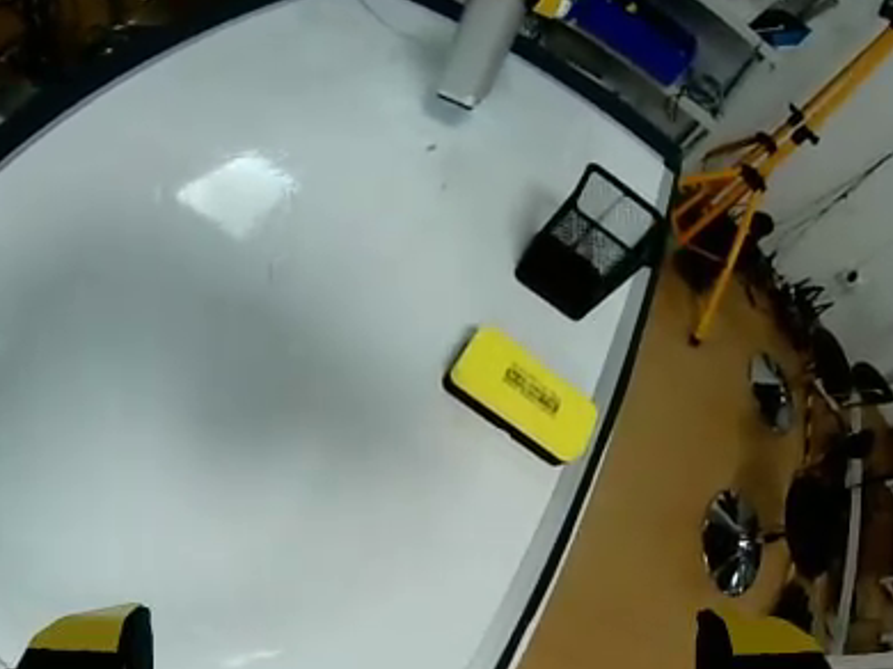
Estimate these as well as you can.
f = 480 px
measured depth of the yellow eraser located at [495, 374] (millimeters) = 326
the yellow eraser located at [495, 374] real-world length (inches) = 4
